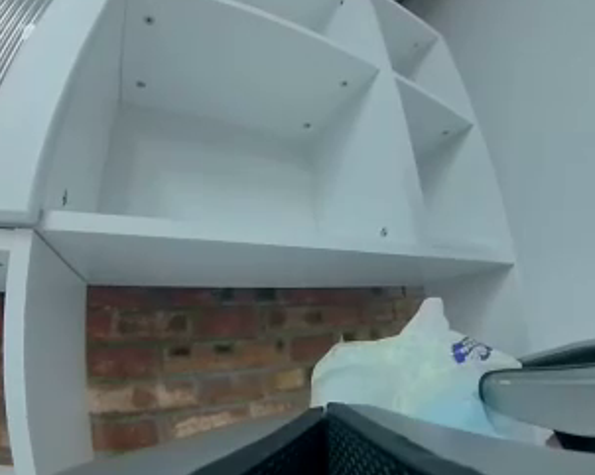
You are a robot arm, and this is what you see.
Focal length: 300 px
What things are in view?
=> White shelves, a brick-patterned surface, a pale plastic bag or packet with a purple mark, and parts of a dark and grey gripper.
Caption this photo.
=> A gripper's view looking up at empty white shelves, with a pale plastic package below them.
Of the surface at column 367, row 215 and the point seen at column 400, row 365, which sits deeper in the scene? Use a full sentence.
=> Between the surface at column 367, row 215 and the point seen at column 400, row 365, the object deeper in the scene is the surface at column 367, row 215.
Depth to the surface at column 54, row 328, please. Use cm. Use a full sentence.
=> The surface at column 54, row 328 appears at a camera distance of 21.3 centimeters.
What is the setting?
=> It's an indoor spot at a white shelving unit, with a brick-patterned surface behind its lower opening.
